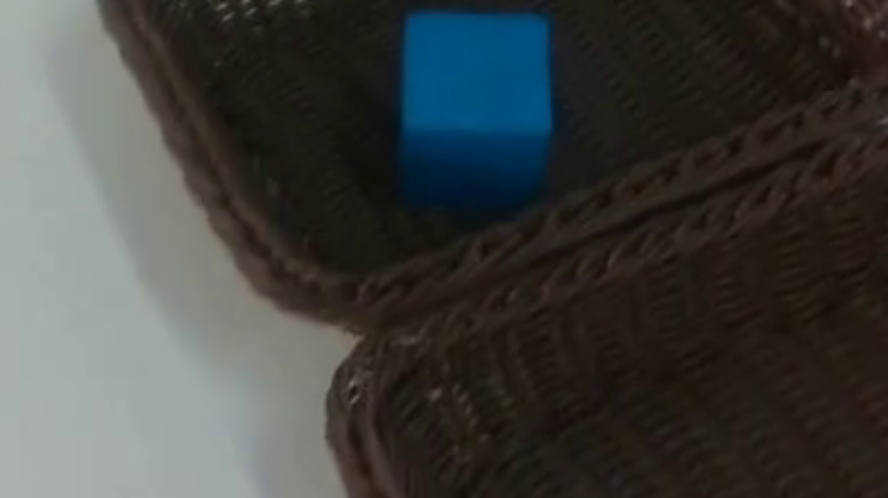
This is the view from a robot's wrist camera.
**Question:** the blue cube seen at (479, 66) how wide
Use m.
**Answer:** 0.05 m

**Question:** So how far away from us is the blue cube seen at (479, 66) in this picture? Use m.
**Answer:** 0.47 m

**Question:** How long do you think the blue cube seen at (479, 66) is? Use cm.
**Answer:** 7 cm

